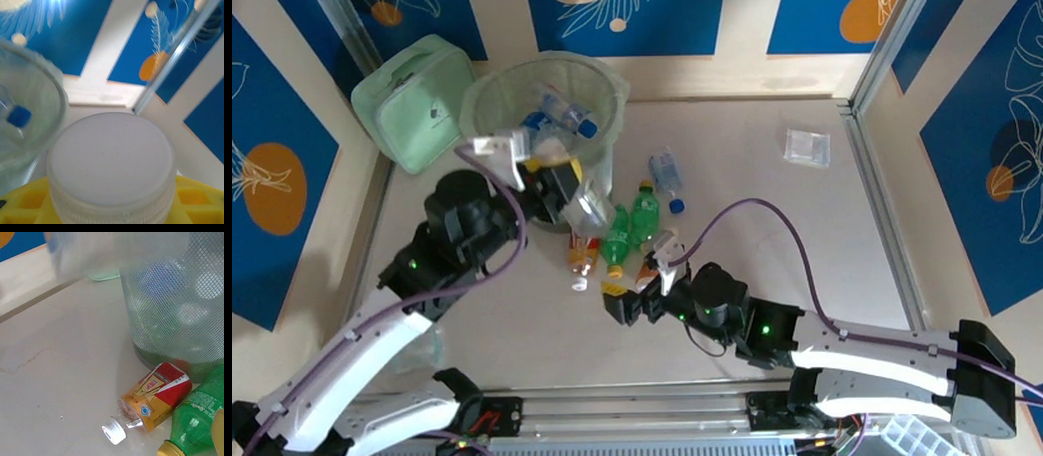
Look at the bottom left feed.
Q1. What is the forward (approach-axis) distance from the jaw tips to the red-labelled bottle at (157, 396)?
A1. 0.168 metres

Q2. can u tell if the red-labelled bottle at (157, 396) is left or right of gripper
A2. Right

